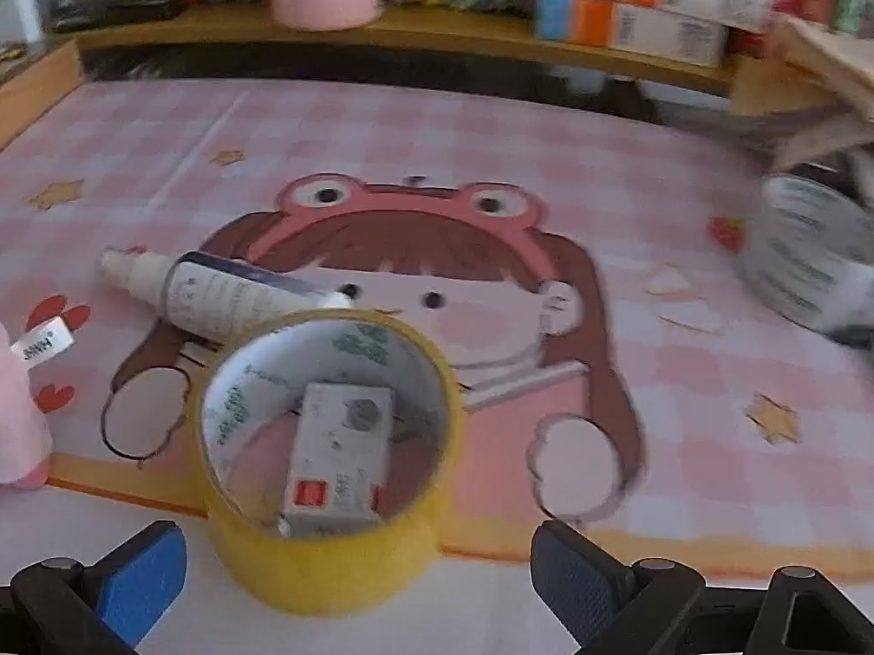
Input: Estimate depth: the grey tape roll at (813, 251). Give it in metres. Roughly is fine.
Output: Close to 0.24 m.
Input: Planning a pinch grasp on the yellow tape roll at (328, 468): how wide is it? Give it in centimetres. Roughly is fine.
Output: 7 cm or so.
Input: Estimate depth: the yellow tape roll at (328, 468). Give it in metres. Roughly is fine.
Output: It's about 0.20 m away.
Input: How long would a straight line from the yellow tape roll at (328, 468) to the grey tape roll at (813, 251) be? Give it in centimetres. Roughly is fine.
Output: It comes to 24 cm.
